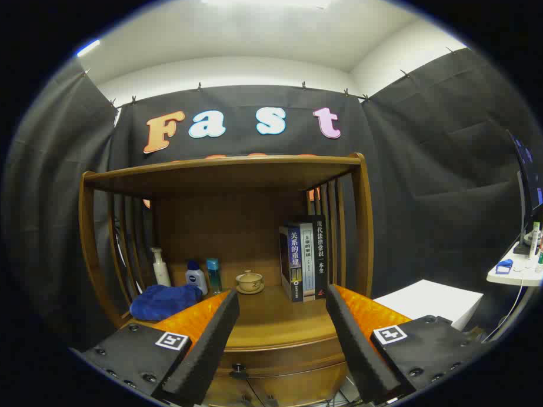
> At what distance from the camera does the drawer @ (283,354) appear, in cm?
Approx. 26.4 centimeters
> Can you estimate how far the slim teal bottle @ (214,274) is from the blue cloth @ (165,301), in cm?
Approx. 19.7 centimeters
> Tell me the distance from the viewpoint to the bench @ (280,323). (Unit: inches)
Approx. 14.4 inches
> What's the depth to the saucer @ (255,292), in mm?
Approx. 552 millimeters
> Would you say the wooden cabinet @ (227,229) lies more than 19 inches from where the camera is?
Yes
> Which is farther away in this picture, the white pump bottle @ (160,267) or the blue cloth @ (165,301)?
The white pump bottle
